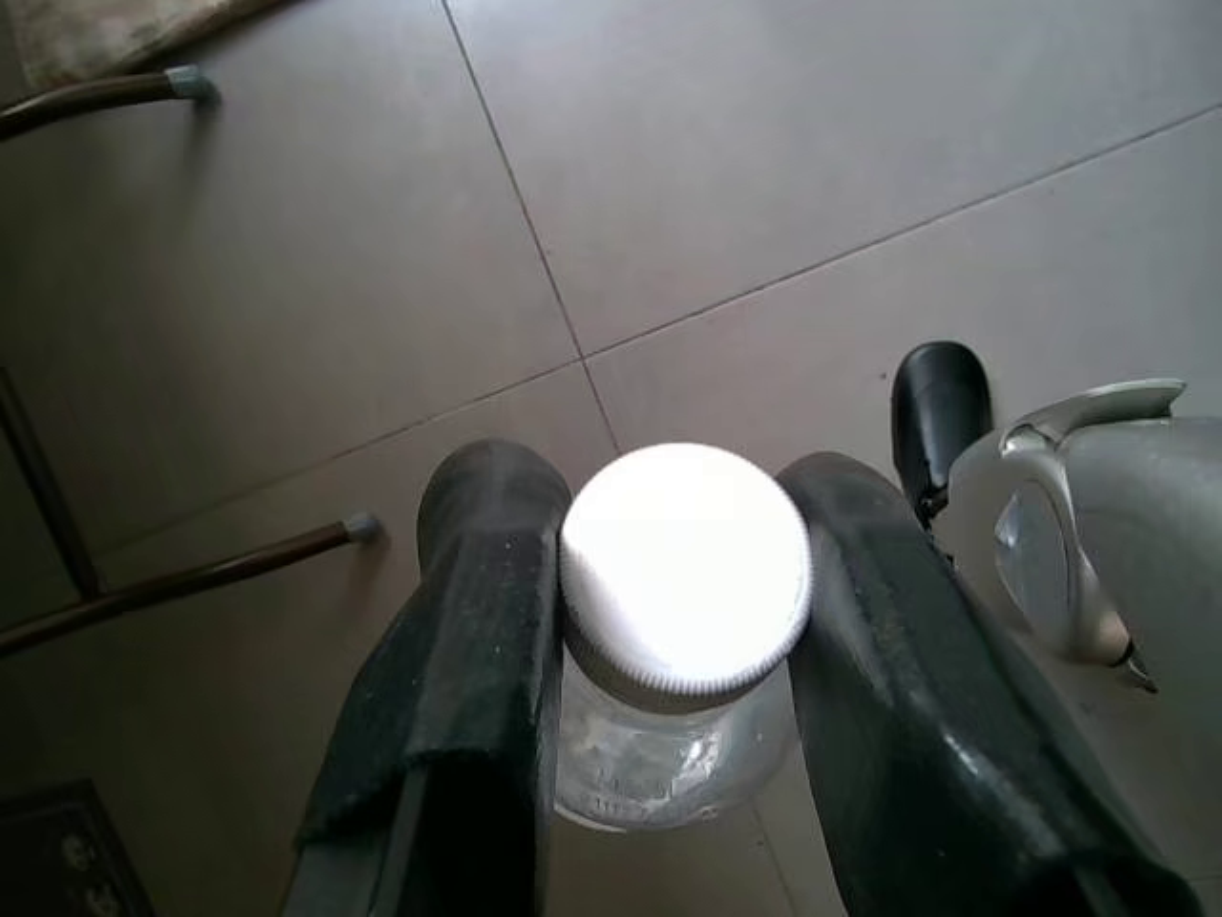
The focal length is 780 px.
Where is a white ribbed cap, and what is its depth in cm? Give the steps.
Location: (684, 545)
Opposite edges: (687, 444), (687, 696)
Size in the image = 696 - 444 = 252 px
Physical size: about 2.7 cm
Depth = focal length * physical size / size in the image = 780 * 2.7 / 252 = 8.4 cm
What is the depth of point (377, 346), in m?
0.701
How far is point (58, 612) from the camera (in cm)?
63.4
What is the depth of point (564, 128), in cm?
63.5
